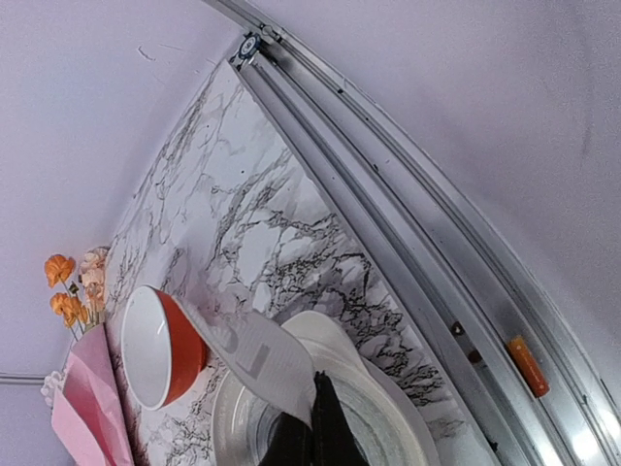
The camera sees the spot at pixel (153, 441) at a depth of 34.6cm.
Measured from the camera, the farther of the spot at pixel (306, 293) and the spot at pixel (420, 393) is the spot at pixel (306, 293).
From the lens, the spot at pixel (393, 286) is about 19.6cm away.
